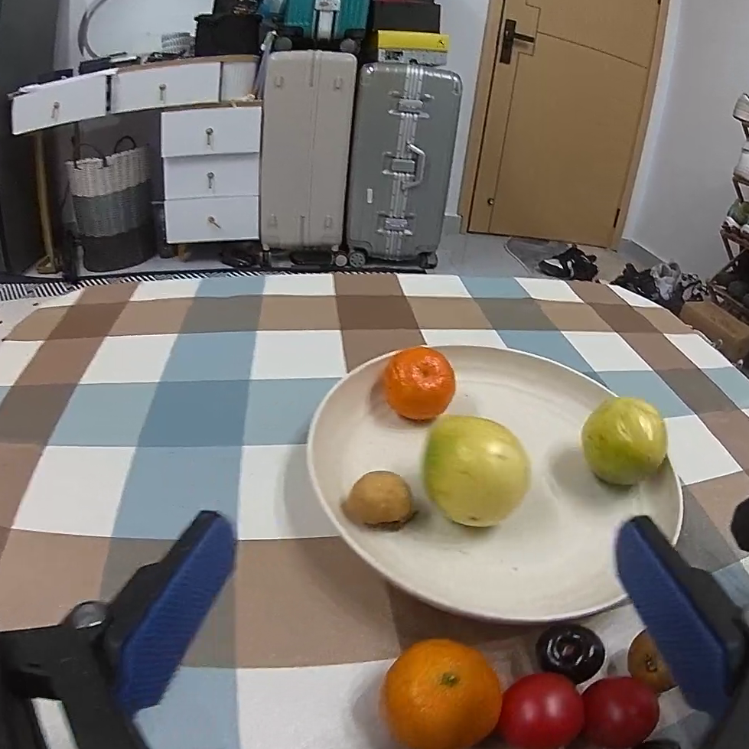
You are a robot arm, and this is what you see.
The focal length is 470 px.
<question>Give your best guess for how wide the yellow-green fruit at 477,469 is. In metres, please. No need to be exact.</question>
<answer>That'd be about 0.06 metres.</answer>
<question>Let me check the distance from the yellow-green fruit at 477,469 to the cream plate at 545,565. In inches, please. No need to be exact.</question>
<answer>That's roughly 3 inches.</answer>
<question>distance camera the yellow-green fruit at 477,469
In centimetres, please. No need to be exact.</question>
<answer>The depth is 25 centimetres.</answer>
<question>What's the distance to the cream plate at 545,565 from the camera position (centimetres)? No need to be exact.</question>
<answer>Maybe 25 centimetres.</answer>
